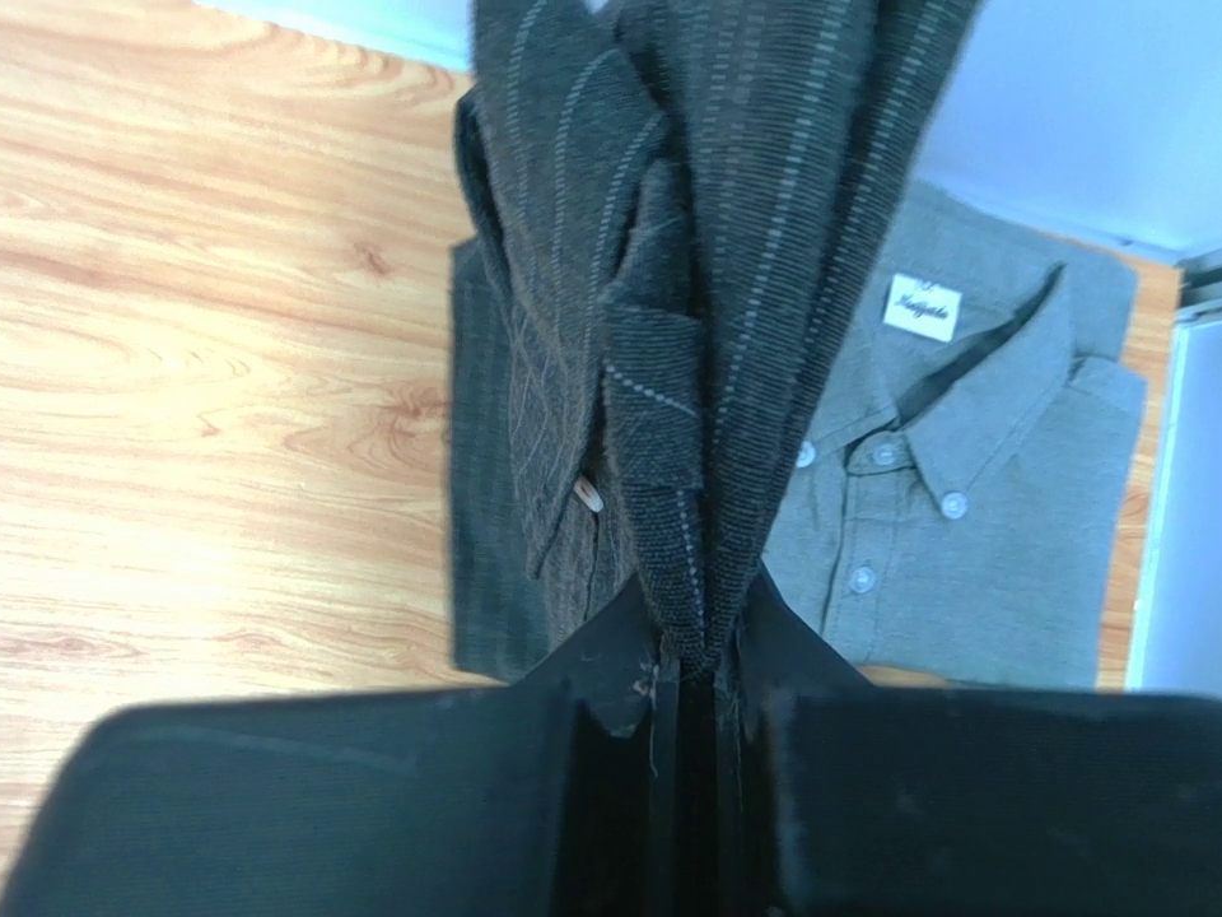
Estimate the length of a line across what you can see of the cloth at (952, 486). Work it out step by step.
Physical size ≈ 21.4 cm
Opposite edges: (920, 669), (999, 221)
Size in pixels = √((999 - 920)² + (669 - 221)²) = 455 px
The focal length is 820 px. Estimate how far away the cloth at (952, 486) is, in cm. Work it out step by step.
Distance from the camera = focal length × physical size / size in pixels = 820 × 21.4 / 455 = 38.6 cm
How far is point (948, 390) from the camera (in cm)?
36.8
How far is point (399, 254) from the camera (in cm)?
34.7
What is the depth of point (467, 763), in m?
0.032
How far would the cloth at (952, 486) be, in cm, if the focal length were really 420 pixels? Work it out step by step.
Distance from the camera = focal length × physical size / size in pixels = 420 × 21.4 / 455 = 19.8 cm
